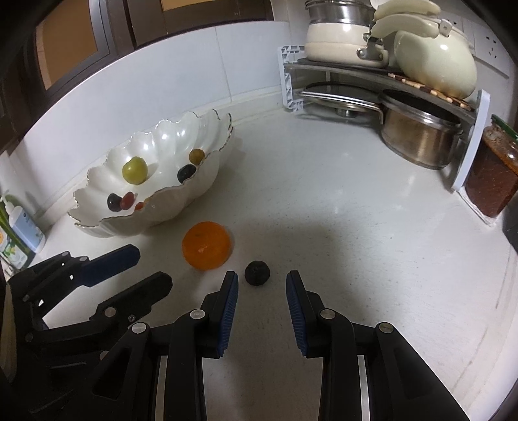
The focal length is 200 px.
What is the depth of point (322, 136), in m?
0.326
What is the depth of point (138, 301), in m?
0.092
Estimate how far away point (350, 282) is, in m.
0.155
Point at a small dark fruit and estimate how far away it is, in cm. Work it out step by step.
Pixel: (257, 273)
Endpoints: (244, 273), (270, 273)
Apparent size = 270 - 244 = 26 px
Physical size ≈ 2.2 cm
Distance = focal length × physical size / apparent size = 200 × 2.2 / 26 = 16.9 cm
